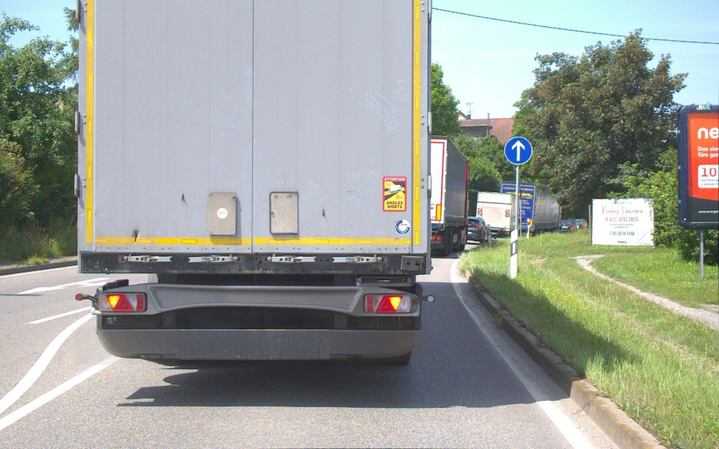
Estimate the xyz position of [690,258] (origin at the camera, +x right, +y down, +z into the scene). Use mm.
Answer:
(9977, 1140, 38432)

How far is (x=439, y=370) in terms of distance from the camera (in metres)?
11.7

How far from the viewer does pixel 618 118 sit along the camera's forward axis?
5353cm

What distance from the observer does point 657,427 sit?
793 cm

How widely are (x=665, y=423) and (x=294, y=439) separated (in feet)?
7.72

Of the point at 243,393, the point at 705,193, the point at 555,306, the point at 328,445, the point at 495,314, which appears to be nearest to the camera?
the point at 328,445

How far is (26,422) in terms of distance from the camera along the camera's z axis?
29.1 ft

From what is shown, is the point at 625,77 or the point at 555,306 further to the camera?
the point at 625,77

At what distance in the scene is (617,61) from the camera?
54721mm

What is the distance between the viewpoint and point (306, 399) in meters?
9.82

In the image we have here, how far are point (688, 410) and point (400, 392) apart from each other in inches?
102

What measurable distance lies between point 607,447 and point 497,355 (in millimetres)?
5043

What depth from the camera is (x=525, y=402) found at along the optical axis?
9857 mm

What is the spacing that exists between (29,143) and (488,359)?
22733mm

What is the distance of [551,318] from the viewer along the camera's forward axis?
15392mm

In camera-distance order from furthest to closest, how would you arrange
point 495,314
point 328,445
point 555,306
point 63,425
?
point 495,314 > point 555,306 > point 63,425 > point 328,445

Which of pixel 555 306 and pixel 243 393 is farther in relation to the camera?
pixel 555 306

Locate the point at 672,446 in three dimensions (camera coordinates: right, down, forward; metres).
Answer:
(1.79, 1.28, 7.28)

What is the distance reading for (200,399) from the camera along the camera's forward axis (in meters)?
9.81

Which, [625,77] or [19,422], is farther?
[625,77]

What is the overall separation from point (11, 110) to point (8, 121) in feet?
2.89

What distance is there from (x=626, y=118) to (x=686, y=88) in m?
3.09

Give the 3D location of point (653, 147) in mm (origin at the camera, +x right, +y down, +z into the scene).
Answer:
(11957, -2916, 51748)
